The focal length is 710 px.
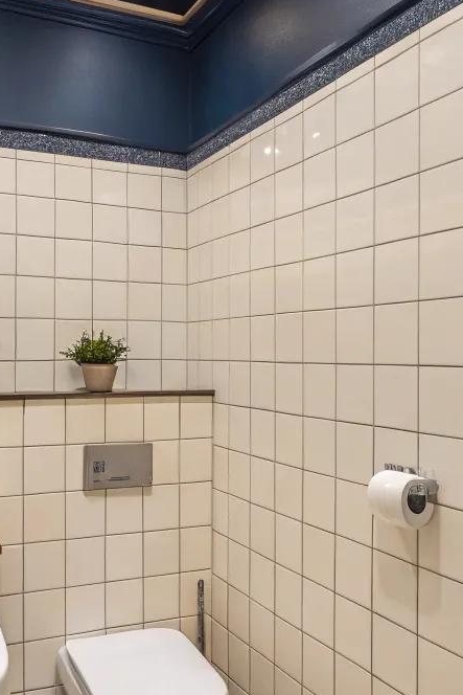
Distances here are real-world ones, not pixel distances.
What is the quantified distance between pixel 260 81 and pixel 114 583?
5.93ft

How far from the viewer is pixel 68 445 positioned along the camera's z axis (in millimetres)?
2437

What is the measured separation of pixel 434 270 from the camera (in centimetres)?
164

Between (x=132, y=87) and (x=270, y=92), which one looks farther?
(x=132, y=87)

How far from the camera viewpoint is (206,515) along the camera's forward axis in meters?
2.71

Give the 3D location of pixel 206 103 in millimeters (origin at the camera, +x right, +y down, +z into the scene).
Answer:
(-104, -977, 2772)

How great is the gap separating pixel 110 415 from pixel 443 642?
131 centimetres

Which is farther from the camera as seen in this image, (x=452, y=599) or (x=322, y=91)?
(x=322, y=91)

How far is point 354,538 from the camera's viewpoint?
1927 millimetres

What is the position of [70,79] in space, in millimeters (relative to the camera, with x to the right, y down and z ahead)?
(-624, -1039, 2654)

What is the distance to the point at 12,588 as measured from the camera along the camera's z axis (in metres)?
2.37

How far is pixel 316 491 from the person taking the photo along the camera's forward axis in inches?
82.2

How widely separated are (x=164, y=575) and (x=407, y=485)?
1.30 m

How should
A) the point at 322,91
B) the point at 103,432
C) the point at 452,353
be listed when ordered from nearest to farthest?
the point at 452,353
the point at 322,91
the point at 103,432

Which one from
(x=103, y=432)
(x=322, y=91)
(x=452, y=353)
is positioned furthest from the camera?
(x=103, y=432)

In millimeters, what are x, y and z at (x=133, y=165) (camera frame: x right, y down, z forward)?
(-399, -735, 2802)

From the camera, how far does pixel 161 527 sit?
103 inches

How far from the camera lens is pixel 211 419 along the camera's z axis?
2.69 metres

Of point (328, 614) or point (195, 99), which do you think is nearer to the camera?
point (328, 614)

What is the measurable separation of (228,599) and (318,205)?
143 centimetres

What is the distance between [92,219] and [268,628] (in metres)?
1.58

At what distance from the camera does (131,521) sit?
2.57m

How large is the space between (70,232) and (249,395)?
927 millimetres
